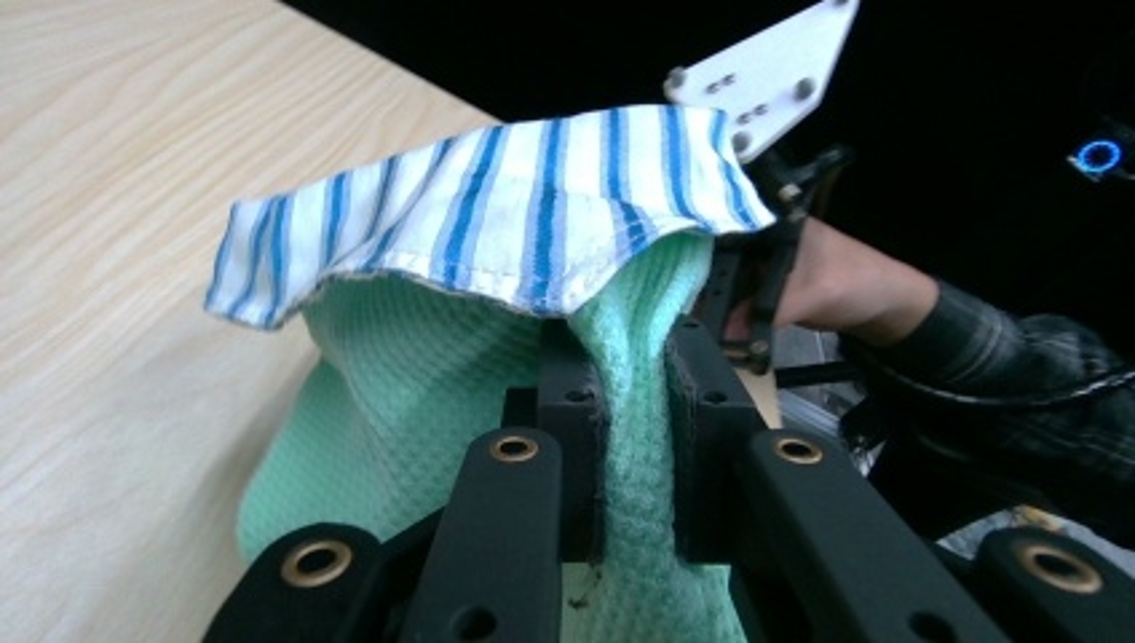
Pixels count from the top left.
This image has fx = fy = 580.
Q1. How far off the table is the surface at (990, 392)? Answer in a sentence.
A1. Measured up from the table, the surface at (990, 392) is at 5.0 cm.

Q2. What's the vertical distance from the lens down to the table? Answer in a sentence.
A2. The lens's height over the table is 17.8 cm.

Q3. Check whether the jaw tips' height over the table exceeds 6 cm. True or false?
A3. True

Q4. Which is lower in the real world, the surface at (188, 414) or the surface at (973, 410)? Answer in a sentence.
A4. The one that's lower is the surface at (188, 414).

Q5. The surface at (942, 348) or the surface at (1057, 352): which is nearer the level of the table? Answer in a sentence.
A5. Of the surface at (942, 348) and the surface at (1057, 352), the surface at (942, 348) is lower.

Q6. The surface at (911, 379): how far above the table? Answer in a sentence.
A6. Measured up from the table, the surface at (911, 379) is at 3.2 cm.

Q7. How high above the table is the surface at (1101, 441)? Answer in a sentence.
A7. Measured up from the table, the surface at (1101, 441) is at 6.2 cm.

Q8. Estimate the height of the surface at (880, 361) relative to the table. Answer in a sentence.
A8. The surface at (880, 361) is 3.1 cm above the table.

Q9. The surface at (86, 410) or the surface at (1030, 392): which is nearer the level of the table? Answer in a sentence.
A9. The one that's lower is the surface at (86, 410).

